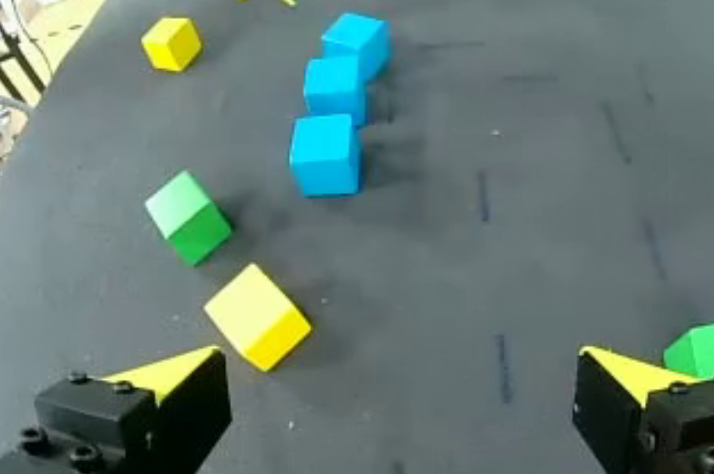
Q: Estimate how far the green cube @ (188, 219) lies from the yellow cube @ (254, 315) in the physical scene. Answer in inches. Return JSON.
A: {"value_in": 2.6}
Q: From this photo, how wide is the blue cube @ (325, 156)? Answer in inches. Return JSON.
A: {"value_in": 1.3}
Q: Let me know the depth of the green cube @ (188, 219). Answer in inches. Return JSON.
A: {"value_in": 8.4}
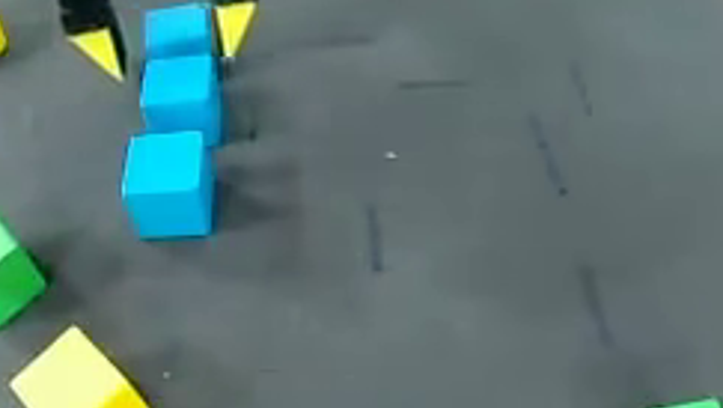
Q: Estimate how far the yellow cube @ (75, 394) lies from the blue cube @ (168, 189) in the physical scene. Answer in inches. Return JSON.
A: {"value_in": 3.3}
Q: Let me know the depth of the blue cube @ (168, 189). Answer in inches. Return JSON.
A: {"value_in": 9.0}
